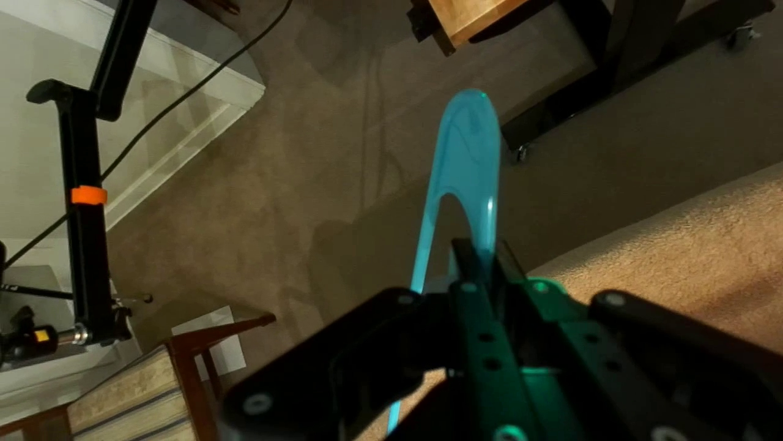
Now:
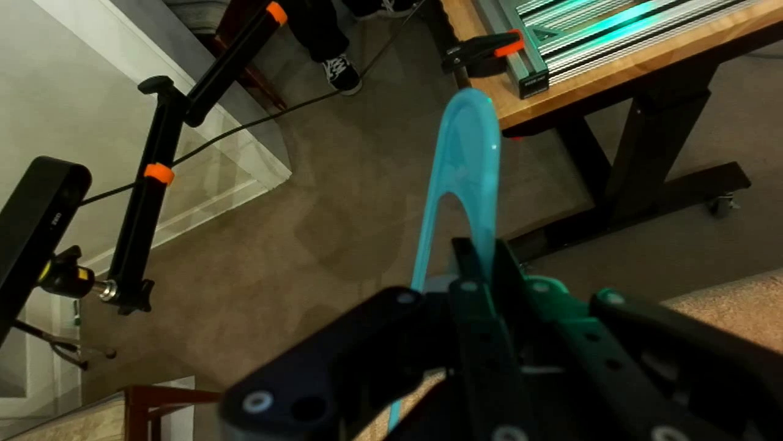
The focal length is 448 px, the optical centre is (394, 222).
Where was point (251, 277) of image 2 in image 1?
[254, 205]
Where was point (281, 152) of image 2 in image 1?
[249, 66]
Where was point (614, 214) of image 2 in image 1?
[617, 76]
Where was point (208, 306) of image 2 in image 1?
[222, 240]
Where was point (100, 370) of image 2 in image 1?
[143, 314]
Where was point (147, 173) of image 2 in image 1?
[74, 199]
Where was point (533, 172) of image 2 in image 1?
[524, 36]
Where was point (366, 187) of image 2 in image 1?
[346, 88]
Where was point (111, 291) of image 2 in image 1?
[83, 334]
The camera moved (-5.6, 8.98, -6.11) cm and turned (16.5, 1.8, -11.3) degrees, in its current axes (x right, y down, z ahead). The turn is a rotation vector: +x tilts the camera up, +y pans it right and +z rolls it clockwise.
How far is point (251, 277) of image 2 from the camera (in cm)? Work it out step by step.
In image 1: (254, 205)
Lens distortion: small
With the camera's turn undone = (254, 205) rotated by (-16.5, -1.8, 11.3) degrees = (228, 306)
Shift in y = 306 - 277 = 29 px
Pixels from centre = 306 - 222 = 84 px
Depth = (focal length × move down - pixels from centre × move ahead) / shift = (448 × 8.98 - 84 × (-6.11)) / 29 = (4023.04 - (-513.24)) / 29 = 4536.28 / 29 = 156.4 cm
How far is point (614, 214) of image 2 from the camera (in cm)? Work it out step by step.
In image 1: (617, 76)
Lens distortion: small
With the camera's turn undone = (617, 76) rotated by (-16.5, -1.8, 11.3) degrees = (603, 252)
Shift in y = 252 - 214 = 38 px
Pixels from centre = 252 - 222 = 30 px
Depth = (focal length × move down - pixels from centre × move ahead) / shift = (448 × 8.98 - 30 × (-6.11)) / 38 = (4023.04 - (-183.3)) / 38 = 4206.34 / 38 = 110.7 cm
